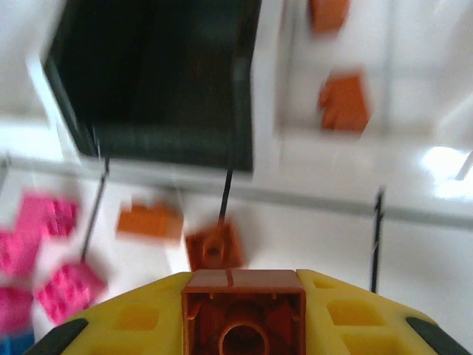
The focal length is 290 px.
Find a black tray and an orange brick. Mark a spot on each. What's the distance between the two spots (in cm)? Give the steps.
Black tray: pixel (162, 74), depth ~ 23.5 cm
Orange brick: pixel (242, 307), depth ~ 7.5 cm
Gap in the image plane ~ 13.3 cm
Depth gap = 23.5 - 7.5 = 16.0 cm
Total distance = sqrt(gap in the image plane**2 + depth gap**2) = sqrt(13.3**2 + 16.0**2) = 20.8 cm
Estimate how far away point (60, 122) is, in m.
0.185
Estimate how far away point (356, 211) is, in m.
0.185
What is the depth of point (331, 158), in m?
0.157
